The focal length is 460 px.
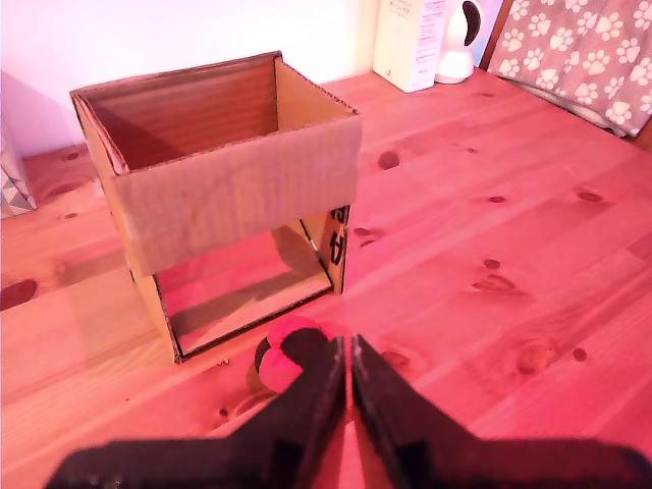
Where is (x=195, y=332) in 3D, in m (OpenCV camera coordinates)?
(-0.103, 0.065, 0.355)

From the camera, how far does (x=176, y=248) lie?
27.5cm

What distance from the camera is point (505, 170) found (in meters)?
0.553

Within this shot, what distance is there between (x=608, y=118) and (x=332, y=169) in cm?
51.9

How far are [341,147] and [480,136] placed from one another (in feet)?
1.230

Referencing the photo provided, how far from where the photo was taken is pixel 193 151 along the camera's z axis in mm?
360

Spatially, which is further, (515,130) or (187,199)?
(515,130)

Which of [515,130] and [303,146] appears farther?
[515,130]

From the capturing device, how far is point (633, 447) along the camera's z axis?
12.51 inches

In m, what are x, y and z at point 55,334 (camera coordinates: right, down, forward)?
(-0.216, 0.068, 0.365)

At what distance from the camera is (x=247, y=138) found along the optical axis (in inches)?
14.77

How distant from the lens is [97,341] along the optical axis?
362mm

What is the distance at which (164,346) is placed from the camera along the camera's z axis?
361 millimetres

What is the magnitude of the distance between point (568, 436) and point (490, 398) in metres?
0.055

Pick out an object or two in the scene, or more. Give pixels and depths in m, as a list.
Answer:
- footbag (286,355): 0.314 m
- tower (234,193): 0.275 m

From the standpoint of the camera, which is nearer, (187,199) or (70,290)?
(187,199)

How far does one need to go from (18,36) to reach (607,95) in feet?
2.323

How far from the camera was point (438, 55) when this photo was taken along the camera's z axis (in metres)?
0.680
